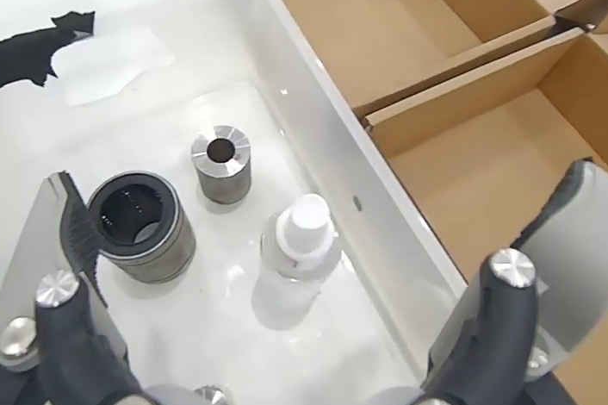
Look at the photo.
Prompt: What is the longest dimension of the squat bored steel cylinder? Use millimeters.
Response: 56 mm.

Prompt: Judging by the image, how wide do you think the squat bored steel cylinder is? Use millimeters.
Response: 35 mm.

